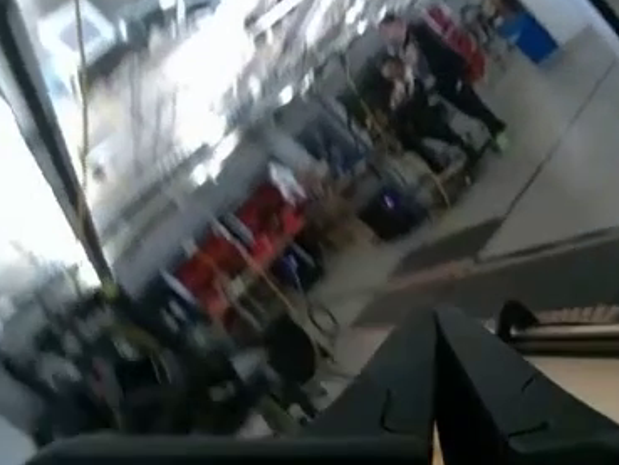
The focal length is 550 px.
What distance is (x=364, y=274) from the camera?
514.3 cm

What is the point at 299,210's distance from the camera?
4764 mm

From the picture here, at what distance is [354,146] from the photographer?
4738mm

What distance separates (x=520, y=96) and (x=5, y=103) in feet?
13.484

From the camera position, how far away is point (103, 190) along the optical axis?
166.12 inches

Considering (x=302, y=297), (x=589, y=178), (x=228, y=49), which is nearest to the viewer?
(x=589, y=178)

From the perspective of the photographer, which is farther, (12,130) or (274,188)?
(274,188)

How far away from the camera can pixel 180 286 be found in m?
4.421

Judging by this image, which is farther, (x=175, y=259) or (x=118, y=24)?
(x=175, y=259)

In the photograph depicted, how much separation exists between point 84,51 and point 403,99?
2481 mm

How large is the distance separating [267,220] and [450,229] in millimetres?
1540

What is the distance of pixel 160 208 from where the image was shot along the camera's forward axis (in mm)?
4476

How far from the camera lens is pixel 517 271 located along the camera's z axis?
2906 millimetres

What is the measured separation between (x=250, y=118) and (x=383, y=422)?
473.7cm

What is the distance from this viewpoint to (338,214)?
479.5 cm

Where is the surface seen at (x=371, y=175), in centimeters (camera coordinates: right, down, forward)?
(56.2, -50.1, 475.6)

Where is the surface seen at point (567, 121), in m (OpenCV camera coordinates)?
(2.103, -0.904, 4.176)

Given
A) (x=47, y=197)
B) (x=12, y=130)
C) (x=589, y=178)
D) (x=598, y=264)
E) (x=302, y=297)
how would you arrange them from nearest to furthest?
(x=598, y=264) → (x=589, y=178) → (x=12, y=130) → (x=47, y=197) → (x=302, y=297)

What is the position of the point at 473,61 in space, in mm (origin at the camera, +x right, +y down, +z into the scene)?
(1469, -1524, 4683)

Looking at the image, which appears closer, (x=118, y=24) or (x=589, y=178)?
(x=589, y=178)

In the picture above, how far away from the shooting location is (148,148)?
170.23 inches

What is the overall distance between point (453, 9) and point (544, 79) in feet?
3.832

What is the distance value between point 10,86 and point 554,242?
311.2 cm
